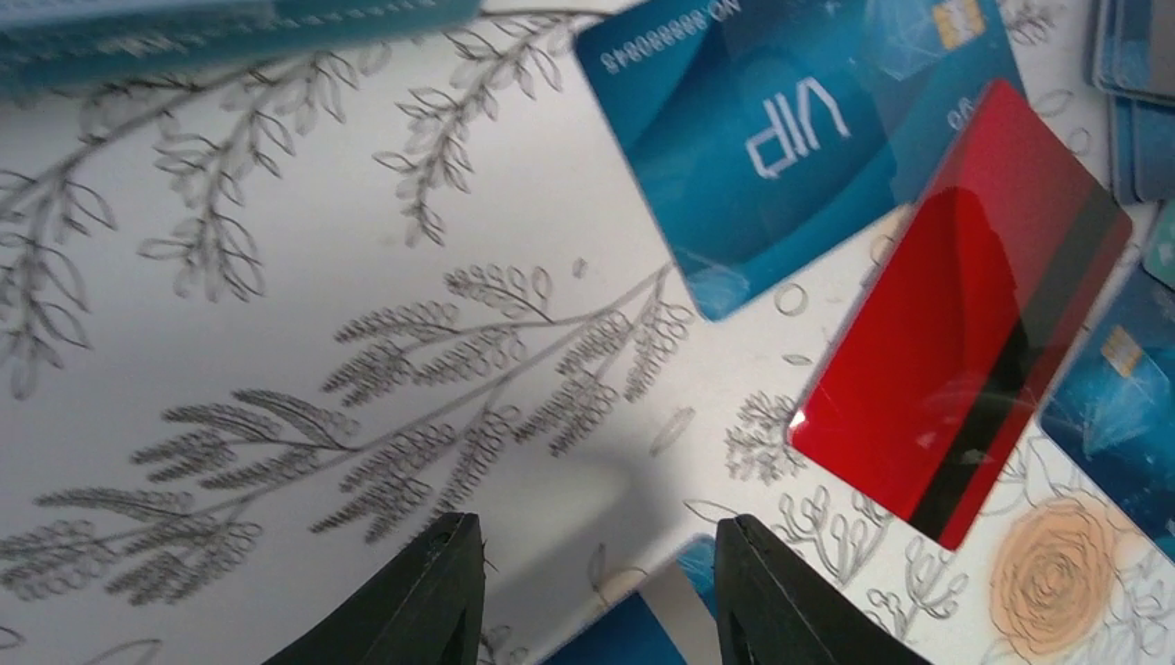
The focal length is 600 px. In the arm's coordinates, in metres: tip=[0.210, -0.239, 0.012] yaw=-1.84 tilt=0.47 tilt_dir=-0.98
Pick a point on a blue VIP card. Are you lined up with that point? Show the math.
Blue VIP card: at (1107, 416)
Where the gripper would land: (585, 525)
Error right in the image ≈ 0.126 m
Error up in the image ≈ 0.009 m
Image right, in the arm's axes = (cos(yaw), sin(yaw)) = (cos(-1.84), sin(-1.84)) = (-0.266, -0.964)
Image up, in the arm's axes = (-sin(yaw), cos(yaw)) = (0.964, -0.266)
Move = error right · image right + error up · image up = 0.126 · (-0.266, -0.964) + 0.009 · (0.964, -0.266) = (-0.025, -0.124) m
Goal = tip + move = (0.210, -0.239) + (-0.025, -0.124) = (0.185, -0.363) m
Length of the move = √((-0.025)² + (-0.124)²) = 0.126 m
Lined up (within 0.02 m)? 0.126 ≥ 0.02, so no
